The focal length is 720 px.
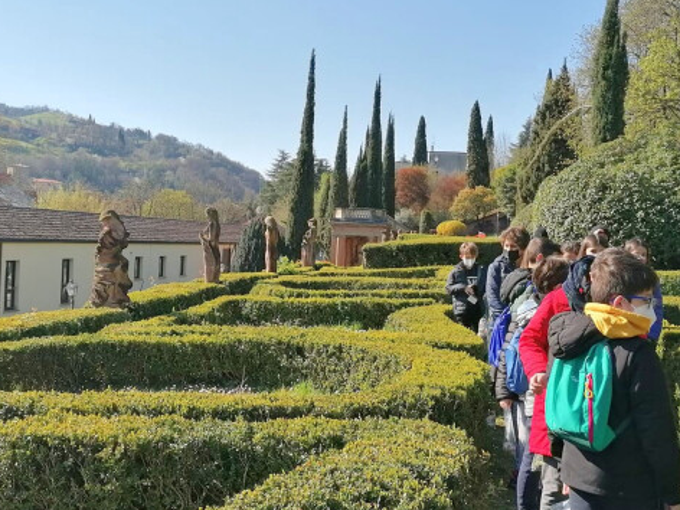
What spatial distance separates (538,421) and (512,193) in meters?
41.5

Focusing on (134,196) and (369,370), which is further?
(134,196)

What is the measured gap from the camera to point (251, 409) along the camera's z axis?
4880 millimetres

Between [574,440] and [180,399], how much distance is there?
3.05 meters

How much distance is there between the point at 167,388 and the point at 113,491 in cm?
417

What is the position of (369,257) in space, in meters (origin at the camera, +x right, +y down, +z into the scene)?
(1.07, 0.09, 26.33)

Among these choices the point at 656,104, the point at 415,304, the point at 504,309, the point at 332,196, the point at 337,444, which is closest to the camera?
the point at 337,444

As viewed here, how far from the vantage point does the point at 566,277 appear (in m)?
3.96

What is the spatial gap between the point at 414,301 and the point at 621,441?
335 inches

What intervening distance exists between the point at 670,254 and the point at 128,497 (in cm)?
1257

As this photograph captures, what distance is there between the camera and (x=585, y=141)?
2613cm

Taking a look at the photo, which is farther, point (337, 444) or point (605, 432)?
point (337, 444)

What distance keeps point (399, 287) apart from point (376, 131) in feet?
134

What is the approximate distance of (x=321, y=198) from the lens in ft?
179

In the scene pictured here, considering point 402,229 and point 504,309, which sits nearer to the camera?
point 504,309

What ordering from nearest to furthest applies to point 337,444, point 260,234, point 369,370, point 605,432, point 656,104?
point 605,432, point 337,444, point 369,370, point 656,104, point 260,234

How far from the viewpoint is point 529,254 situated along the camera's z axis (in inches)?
189

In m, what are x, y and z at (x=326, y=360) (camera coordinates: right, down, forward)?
(-0.15, 1.17, 7.96)

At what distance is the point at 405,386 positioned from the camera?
515 cm

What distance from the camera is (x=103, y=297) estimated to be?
38.8 feet

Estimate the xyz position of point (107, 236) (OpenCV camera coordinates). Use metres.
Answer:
(-3.75, -0.29, 11.65)

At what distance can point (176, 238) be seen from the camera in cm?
3932

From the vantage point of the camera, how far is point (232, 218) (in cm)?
7178
